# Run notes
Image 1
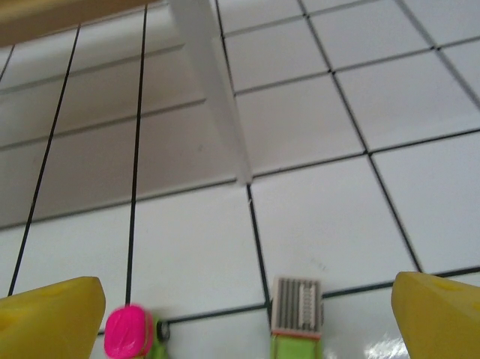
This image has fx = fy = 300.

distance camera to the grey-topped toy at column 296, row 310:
16 centimetres.
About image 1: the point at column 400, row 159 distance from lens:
23 centimetres.
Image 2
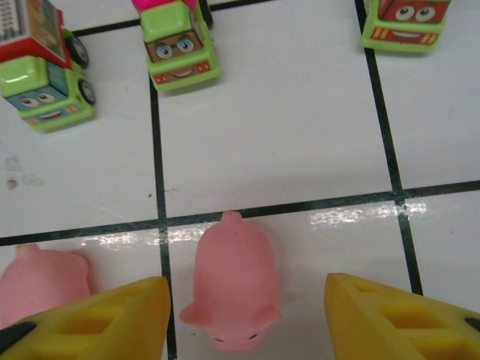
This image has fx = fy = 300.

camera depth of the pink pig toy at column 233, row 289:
10 centimetres.
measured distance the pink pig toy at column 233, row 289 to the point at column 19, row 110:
12 centimetres.
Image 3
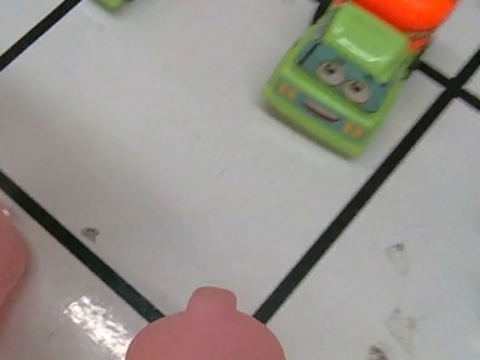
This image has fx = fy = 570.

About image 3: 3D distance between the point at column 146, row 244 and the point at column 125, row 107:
4 centimetres.
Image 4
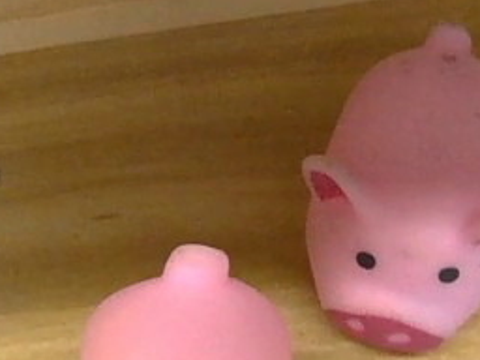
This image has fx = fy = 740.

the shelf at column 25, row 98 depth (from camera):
15 centimetres.
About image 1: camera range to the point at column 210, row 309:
20 centimetres.
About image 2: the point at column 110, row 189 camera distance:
13 centimetres.
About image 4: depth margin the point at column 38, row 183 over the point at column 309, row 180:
3 centimetres.
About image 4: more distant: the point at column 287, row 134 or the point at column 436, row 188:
The point at column 287, row 134.
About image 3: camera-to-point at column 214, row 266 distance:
14 centimetres.
